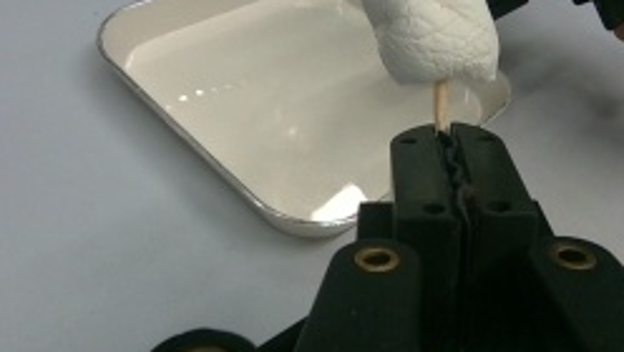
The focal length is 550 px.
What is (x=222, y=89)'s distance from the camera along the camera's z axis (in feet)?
0.842

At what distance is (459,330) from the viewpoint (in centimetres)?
8.3

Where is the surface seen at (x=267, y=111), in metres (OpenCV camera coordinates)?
(-0.019, -0.029, 0.252)

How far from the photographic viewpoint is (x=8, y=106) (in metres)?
0.238

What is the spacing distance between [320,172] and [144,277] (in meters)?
0.079

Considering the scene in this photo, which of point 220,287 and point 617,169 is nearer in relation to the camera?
point 220,287

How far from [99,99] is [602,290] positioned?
227 mm

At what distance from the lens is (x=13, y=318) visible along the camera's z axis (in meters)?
0.184

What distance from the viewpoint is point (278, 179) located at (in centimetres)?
22.7

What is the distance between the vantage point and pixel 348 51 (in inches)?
11.30

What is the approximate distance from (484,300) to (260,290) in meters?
0.127

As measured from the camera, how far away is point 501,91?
0.260 metres

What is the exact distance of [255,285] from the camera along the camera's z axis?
0.650 ft

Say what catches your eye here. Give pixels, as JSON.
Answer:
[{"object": "skewer", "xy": [436, 111]}]

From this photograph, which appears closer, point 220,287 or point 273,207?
point 220,287

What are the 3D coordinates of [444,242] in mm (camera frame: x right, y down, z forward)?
(19, 10, 78)

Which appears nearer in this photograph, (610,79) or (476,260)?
(476,260)

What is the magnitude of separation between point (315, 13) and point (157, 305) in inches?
7.22
